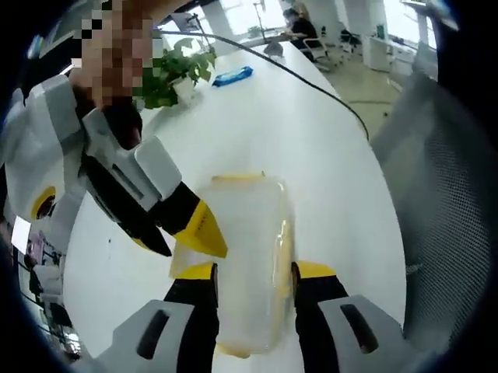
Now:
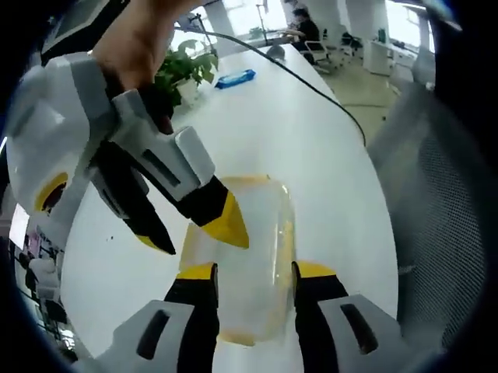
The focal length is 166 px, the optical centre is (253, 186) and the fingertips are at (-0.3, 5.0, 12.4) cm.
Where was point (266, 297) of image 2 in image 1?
[265, 301]
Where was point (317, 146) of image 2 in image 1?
[317, 142]
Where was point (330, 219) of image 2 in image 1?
[332, 217]
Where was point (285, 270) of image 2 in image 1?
[285, 272]
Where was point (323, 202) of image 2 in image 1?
[324, 199]
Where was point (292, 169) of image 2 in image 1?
[291, 167]
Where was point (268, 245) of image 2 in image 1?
[265, 246]
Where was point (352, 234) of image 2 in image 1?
[357, 233]
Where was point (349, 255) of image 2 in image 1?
[354, 256]
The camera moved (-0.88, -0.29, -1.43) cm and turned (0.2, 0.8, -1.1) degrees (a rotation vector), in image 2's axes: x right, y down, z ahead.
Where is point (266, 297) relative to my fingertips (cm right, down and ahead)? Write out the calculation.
Same point in image 1: (265, 301)
Lens distortion: too large to triangulate
Estimated depth ≈ 17.7 cm
Right of the camera ≈ 1.6 cm
Down from the camera ≈ 14.2 cm
Offset = (right, down, depth) − fingertips = (1.6, 14.2, 17.7) − (-0.3, 5.0, 12.4) = (1.9, 9.2, 5.3) cm
Between the fingers? no
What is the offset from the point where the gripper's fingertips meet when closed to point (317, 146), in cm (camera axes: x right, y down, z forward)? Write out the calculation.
Same point in image 1: (317, 142)
Lens distortion: small
With the camera's turn undone = (317, 142) rotated by (-0.2, -0.8, 1.1) degrees = (315, 144)
Parallax in x = 315 − 317 = -2 px, too small to triangulate
Estimated depth ≈ 29.7 cm
Right of the camera ≈ 12.4 cm
Down from the camera ≈ -7.8 cm
Offset = (right, down, depth) − fingertips = (12.4, -7.8, 29.7) − (-0.3, 5.0, 12.4) = (12.7, -12.8, 17.3) cm
Between the fingers? no
